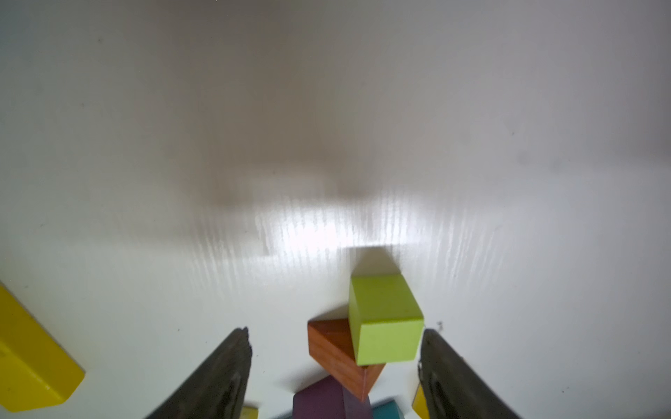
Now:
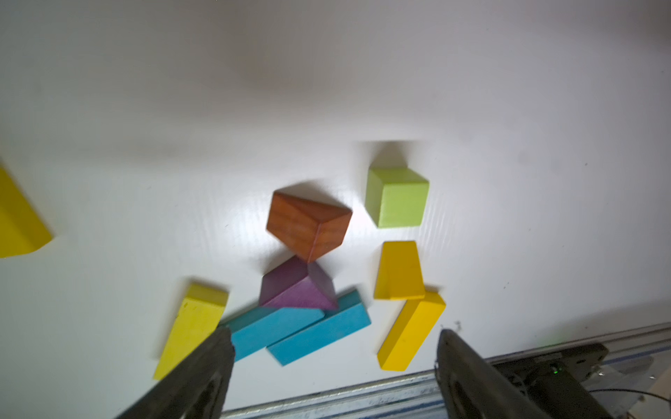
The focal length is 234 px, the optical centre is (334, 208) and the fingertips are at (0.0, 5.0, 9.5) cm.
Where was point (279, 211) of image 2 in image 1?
[318, 342]
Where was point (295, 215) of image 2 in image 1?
[337, 353]
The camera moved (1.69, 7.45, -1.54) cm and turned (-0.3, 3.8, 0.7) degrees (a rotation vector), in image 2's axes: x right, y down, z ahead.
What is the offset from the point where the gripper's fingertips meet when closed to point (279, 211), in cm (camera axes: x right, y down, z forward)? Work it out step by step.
Same point in image 1: (318, 342)
Lens distortion: small
Corrected for the turn = (318, 342) rotated by (0.3, -3.8, -0.7) degrees = (304, 342)
Parallax in y = 342 - 211 = 131 px
Pixels from centre = 342 - 208 = 134 px
Depth = (focal length * move down - pixels from centre * move ahead) / parallax = (234 * 7.45 - 134 * (-1.54)) / 131 = (1743.3 - (-206.36)) / 131 = 1949.66 / 131 = 14.9 cm
Right of the camera = (x - centre x) * depth / focal length = (279 - 334) * 14.9 / 234 = -3.5 cm
Down from the camera = (y - centre y) * depth / focal length = (211 - 208) * 14.9 / 234 = 0.2 cm
Offset = (right, down, depth) - fingertips = (-3.5, 0.2, 14.9) - (0.0, 5.0, 9.5) = (-3.5, -4.8, 5.4) cm
Between the fingers? no
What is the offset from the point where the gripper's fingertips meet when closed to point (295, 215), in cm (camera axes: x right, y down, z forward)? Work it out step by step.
Same point in image 1: (337, 353)
Lens distortion: small
Corrected for the turn = (337, 353) rotated by (0.3, -3.8, -0.7) degrees = (323, 352)
Parallax in y = 352 - 215 = 137 px
Pixels from centre = 352 - 208 = 144 px
Depth = (focal length * move down - pixels from centre * move ahead) / parallax = (234 * 7.45 - 144 * (-1.54)) / 137 = (1743.3 - (-221.76)) / 137 = 1965.06 / 137 = 14.3 cm
Right of the camera = (x - centre x) * depth / focal length = (295 - 334) * 14.3 / 234 = -2.4 cm
Down from the camera = (y - centre y) * depth / focal length = (215 - 208) * 14.3 / 234 = 0.4 cm
Offset = (right, down, depth) - fingertips = (-2.4, 0.4, 14.3) - (0.0, 5.0, 9.5) = (-2.4, -4.6, 4.8) cm
Between the fingers? no
